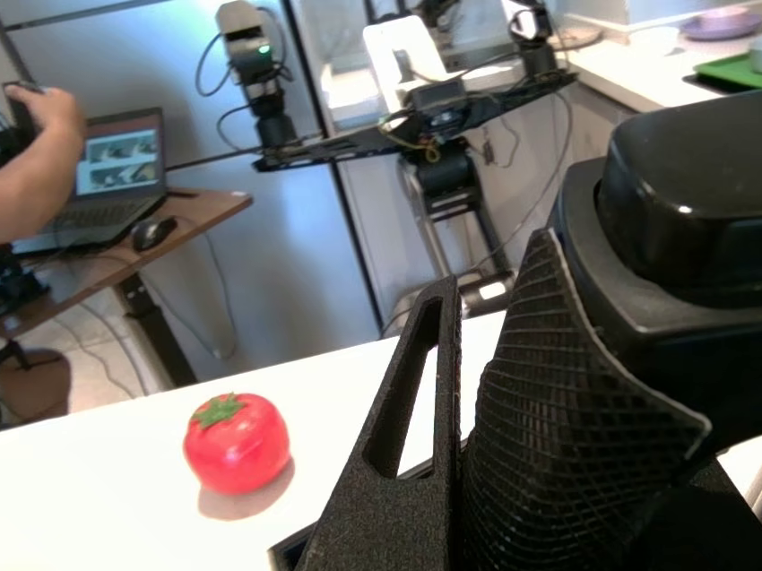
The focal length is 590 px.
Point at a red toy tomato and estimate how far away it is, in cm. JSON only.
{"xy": [238, 433], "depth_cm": 42.1}
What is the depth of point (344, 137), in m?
1.256
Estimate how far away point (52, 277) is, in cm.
101.6
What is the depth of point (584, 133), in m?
1.492
